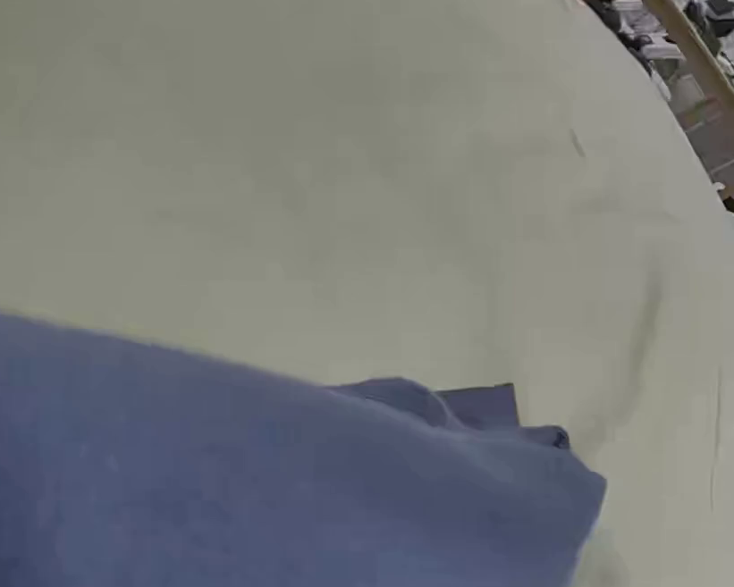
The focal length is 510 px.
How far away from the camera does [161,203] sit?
4.68 inches

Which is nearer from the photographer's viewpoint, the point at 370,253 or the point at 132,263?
the point at 132,263

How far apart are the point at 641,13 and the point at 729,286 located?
5.29 m

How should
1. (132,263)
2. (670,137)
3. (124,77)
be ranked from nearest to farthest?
(132,263) → (124,77) → (670,137)

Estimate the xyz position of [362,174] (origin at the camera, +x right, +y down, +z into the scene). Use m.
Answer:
(-0.002, -0.039, 0.168)

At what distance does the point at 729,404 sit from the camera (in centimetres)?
30.9

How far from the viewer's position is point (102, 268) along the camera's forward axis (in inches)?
4.04

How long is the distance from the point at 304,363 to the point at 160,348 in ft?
0.13

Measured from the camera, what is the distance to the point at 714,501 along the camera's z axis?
0.23 meters

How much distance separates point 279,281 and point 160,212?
34 mm

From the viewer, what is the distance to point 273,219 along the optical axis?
0.14 metres

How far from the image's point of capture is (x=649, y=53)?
359.5 centimetres

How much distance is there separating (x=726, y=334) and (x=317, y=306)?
0.41 meters

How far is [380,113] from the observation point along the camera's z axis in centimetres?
19.3

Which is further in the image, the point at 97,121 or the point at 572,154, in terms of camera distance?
the point at 572,154

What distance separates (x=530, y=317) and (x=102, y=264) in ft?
0.48

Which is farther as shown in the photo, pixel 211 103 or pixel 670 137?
pixel 670 137

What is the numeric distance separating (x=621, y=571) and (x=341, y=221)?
15.8 cm

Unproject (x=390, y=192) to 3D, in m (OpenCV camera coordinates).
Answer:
(0.007, -0.034, 0.172)

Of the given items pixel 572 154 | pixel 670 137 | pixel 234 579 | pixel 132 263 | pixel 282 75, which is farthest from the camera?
pixel 670 137

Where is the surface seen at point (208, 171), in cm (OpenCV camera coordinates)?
(-4.2, -3.4, 13.3)

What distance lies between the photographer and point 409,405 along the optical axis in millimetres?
134

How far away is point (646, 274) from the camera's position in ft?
0.96
